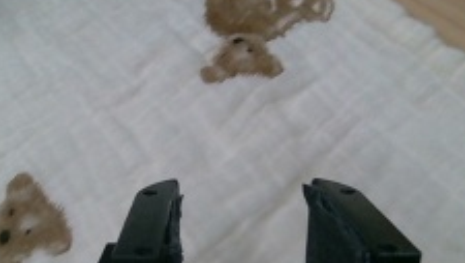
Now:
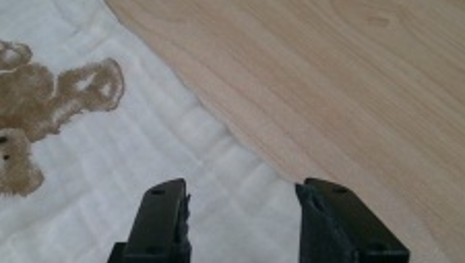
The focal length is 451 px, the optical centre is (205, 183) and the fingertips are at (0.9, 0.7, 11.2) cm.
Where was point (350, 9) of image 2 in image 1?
out of view
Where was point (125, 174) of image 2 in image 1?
[348, 67]
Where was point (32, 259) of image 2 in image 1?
[284, 124]
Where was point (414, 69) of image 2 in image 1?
out of view
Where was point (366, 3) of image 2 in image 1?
out of view
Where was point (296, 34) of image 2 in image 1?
out of view
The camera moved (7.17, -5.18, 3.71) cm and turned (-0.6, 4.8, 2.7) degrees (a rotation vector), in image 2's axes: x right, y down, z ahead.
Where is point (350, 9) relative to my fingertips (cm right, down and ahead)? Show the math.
Same point in image 1: out of view, so can't triangulate
Depth ≈ 19.9 cm
Right of the camera = (x - centre x) · depth / focal length = (350 - 205) · 19.9 / 451 = 6.4 cm
Down from the camera = (y - centre y) · depth / focal length = (9 - 183) · 19.9 / 451 = -7.7 cm
From the fingertips = (right, down, depth) - fingertips = (6.4, -7.7, 19.9) - (0.9, 0.7, 11.2) = (5.5, -8.4, 8.7) cm
If I closed now, would that point be between the fingertips? no
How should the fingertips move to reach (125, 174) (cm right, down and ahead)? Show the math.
Same point in image 1: (348, 67)
Lens distortion: small
Corrected for the turn = (348, 67) rotated by (0.6, -4.8, -2.7) degrees = (302, 59)
Parallax in x = 302 - 125 = 177 px
Pixels from centre = 302 - 205 = 97 px
Depth = (focal length · move right - pixels from centre · move ahead) / parallax = (451 · 7.17 - 97 · 3.71) / 177 = (3233.67 - 359.87) / 177 = 2873.8 / 177 = 16.2 cm
Right of the camera = (x - centre x) · depth / focal length = (125 - 205) · 16.2 / 451 = -2.9 cm
Down from the camera = (y - centre y) · depth / focal length = (174 - 183) · 16.2 / 451 = -0.3 cm
From the fingertips = (right, down, depth) - fingertips = (-2.9, -0.3, 16.2) - (0.9, 0.7, 11.2) = (-3.8, -1.0, 5.0) cm
If I closed now, would that point be between the fingertips? no
